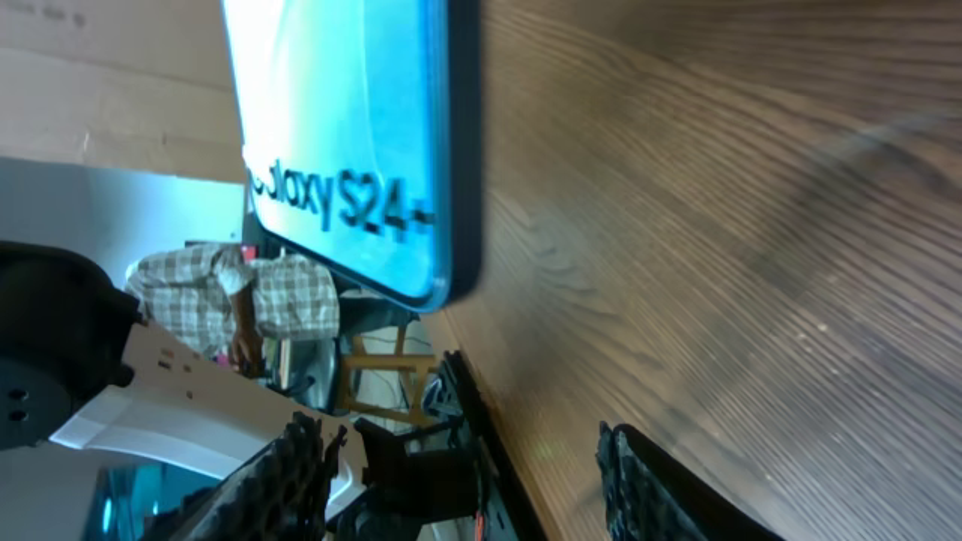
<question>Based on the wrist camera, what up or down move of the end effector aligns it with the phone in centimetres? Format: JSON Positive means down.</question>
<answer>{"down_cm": -6.8}</answer>
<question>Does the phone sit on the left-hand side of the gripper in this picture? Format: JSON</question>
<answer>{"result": true}</answer>
